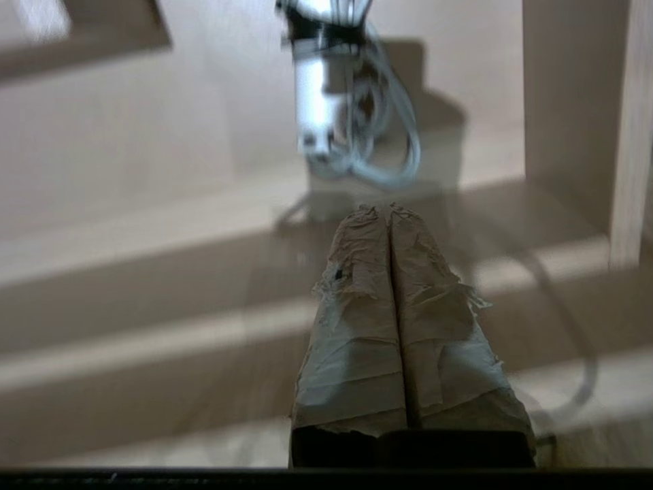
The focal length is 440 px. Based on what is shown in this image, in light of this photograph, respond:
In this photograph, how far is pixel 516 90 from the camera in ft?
1.05

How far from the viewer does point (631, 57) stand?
0.20 metres

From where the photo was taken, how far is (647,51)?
19.8 cm

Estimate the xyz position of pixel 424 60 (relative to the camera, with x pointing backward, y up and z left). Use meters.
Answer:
(-0.310, 0.132, -0.070)

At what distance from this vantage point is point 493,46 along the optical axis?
0.997 feet

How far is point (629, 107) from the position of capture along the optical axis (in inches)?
8.36

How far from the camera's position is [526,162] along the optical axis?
34.9 centimetres

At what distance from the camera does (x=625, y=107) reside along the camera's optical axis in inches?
8.37

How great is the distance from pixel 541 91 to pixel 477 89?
0.149 feet

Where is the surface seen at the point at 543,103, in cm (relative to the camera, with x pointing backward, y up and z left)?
(-29.6, 9.8, -15.1)

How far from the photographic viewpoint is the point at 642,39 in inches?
7.71

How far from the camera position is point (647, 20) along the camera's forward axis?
0.19 meters

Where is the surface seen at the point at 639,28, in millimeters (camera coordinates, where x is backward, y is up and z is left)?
(-194, 100, -145)
